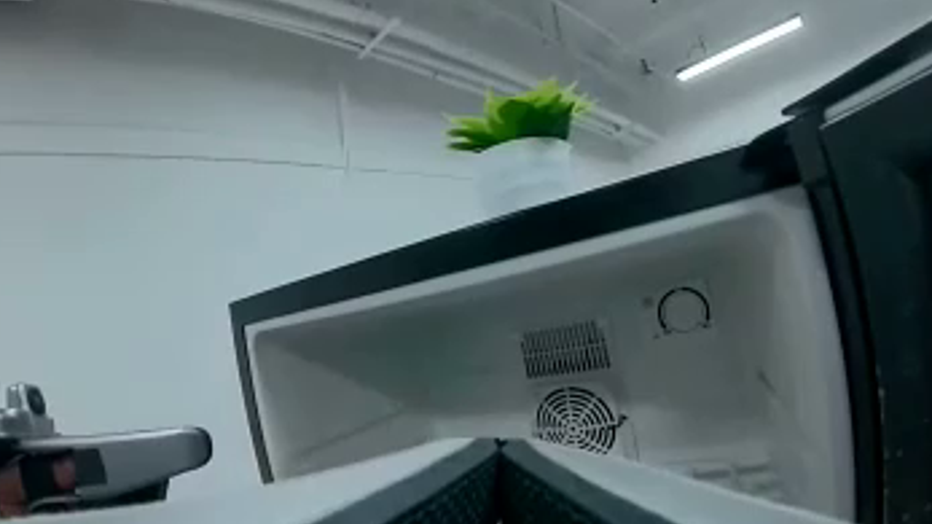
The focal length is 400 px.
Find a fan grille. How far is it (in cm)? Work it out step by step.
Position in the image: (578, 417)
Endpoints: (539, 408), (615, 426)
Size in pixels = √((615 - 539)² + (426 - 408)²) = 78 px
True size ≈ 7.7 cm
Depth = focal length × true size / size in pixels = 400 × 7.7 / 78 = 39.5 cm
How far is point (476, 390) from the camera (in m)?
0.427
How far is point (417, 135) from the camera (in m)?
2.712
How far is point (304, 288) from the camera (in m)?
0.258
